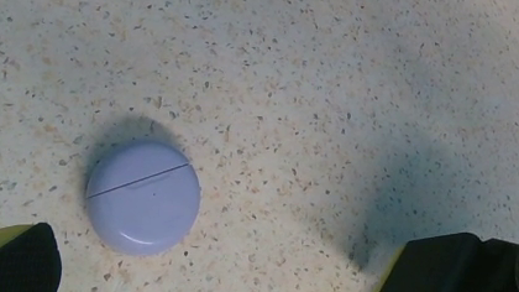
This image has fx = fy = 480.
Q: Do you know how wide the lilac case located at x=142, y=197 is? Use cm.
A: Approx. 4.7 cm
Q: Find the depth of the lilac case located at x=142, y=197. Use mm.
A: Approx. 203 mm
